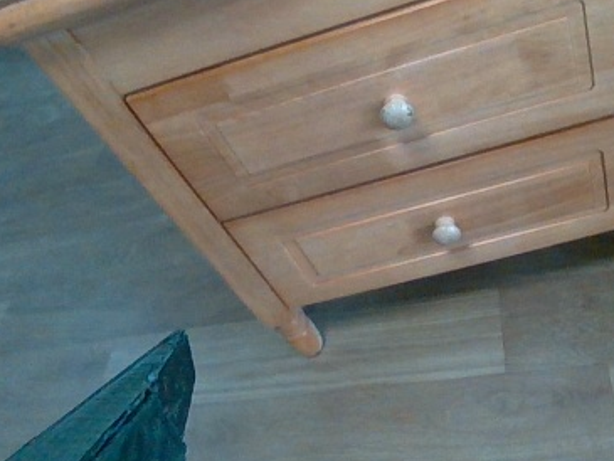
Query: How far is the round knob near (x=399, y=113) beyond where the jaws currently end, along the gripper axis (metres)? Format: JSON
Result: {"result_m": 0.38}
